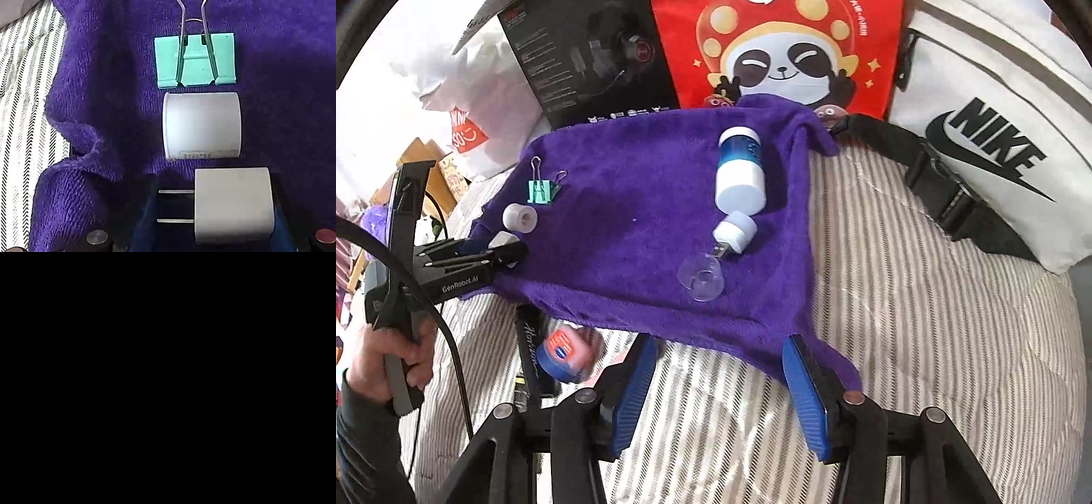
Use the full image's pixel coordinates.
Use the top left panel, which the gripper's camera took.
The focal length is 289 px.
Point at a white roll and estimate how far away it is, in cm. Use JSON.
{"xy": [202, 126], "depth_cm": 11.2}
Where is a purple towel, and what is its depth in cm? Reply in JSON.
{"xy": [333, 73], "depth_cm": 15.8}
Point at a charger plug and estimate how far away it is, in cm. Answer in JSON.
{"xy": [233, 206], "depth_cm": 9.4}
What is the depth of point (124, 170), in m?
0.117
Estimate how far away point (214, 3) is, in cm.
18.4
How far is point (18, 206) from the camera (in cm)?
12.1
